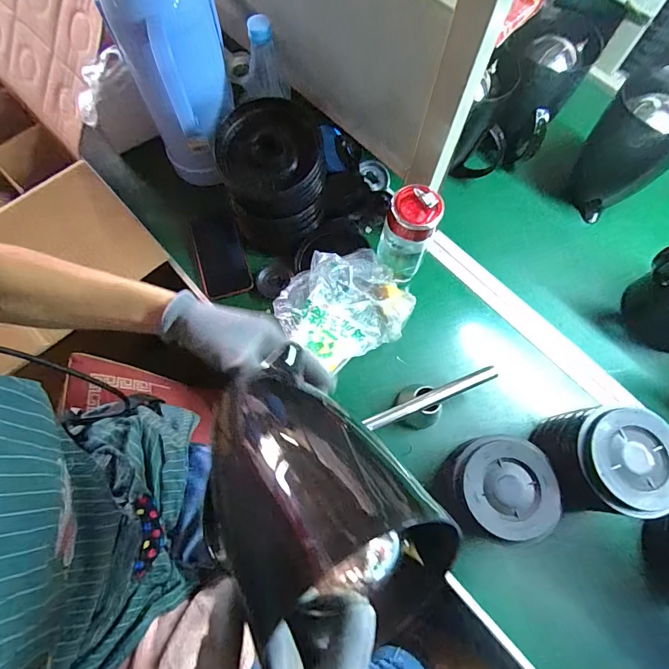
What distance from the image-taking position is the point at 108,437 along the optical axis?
495mm

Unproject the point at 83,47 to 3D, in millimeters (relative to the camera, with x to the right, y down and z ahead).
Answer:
(-364, -418, 594)

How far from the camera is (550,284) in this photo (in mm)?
771

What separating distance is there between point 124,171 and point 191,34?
0.925ft

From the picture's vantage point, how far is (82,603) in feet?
1.214

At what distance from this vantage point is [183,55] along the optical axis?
555mm

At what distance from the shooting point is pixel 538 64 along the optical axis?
64.8 cm

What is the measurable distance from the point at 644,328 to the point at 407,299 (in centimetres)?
38.4

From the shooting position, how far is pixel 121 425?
1.669 ft

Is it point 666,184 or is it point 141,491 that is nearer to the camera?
point 141,491

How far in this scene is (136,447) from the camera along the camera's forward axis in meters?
0.494

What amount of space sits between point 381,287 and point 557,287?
0.356m

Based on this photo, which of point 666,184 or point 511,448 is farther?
point 666,184

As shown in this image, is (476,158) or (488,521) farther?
(476,158)

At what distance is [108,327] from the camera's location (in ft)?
1.346

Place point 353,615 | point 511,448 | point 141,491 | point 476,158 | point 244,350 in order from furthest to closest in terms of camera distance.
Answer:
point 476,158
point 511,448
point 141,491
point 244,350
point 353,615

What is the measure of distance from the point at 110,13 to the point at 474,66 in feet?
1.426

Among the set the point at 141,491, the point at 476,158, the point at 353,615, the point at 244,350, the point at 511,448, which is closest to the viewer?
the point at 353,615

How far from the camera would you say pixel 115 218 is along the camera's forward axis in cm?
65.4

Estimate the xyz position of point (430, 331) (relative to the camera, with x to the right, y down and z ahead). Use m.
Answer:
(0.147, -0.006, 0.650)

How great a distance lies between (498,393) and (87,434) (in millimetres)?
548

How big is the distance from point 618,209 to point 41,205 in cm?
92.8

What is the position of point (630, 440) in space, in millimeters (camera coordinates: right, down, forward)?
(336, 120, 493)
